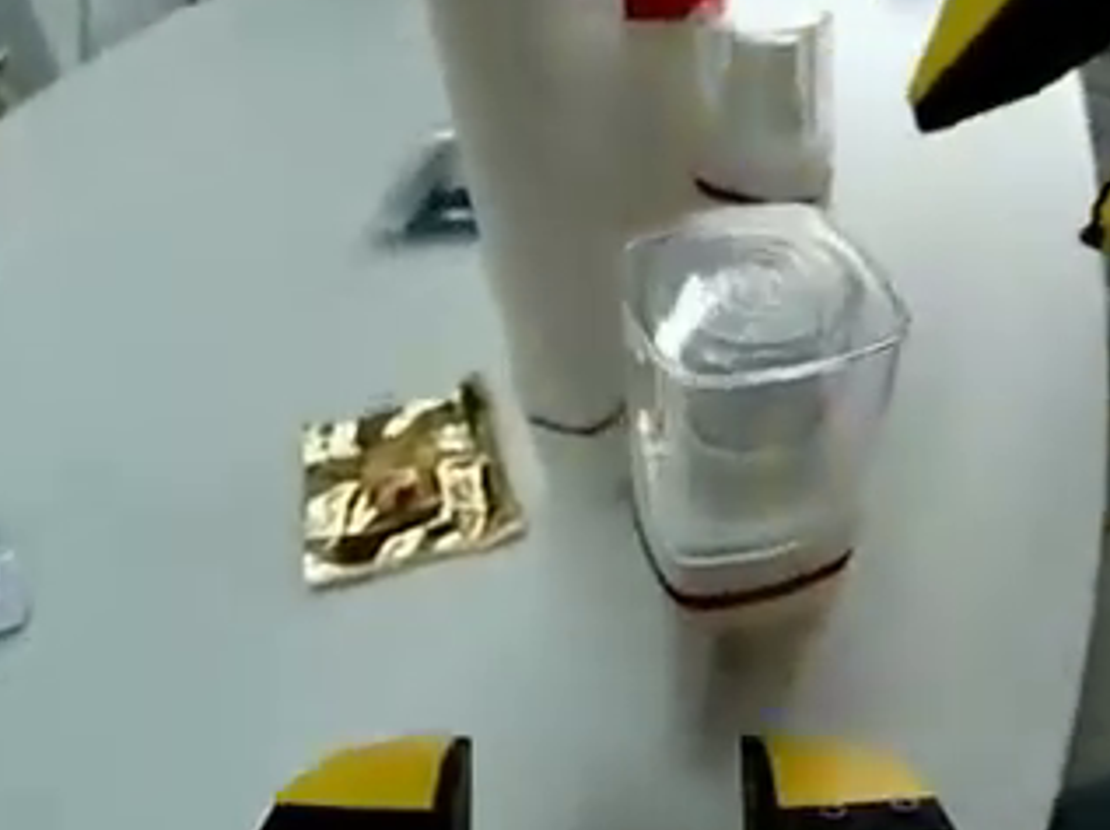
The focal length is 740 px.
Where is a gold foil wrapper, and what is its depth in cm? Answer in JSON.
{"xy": [411, 488], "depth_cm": 21.3}
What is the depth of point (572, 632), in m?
0.18
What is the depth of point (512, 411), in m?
0.23
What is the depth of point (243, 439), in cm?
23.5
